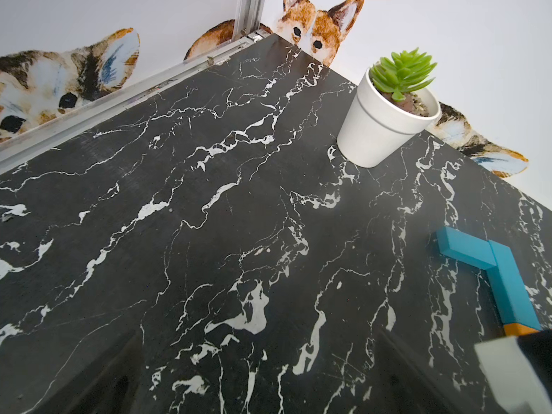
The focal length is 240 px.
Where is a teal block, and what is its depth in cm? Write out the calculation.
Position in the image: (469, 249)
Edges: (461, 261), (471, 235)
Span in the image = √((471 - 461)² + (261 - 235)²) = 28 px
Real span ≈ 3.3 cm
Depth = focal length × real span / span in the image = 240 × 3.3 / 28 = 28.3 cm
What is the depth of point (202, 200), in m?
0.24
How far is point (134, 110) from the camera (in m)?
0.28
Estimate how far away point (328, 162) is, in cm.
31.0
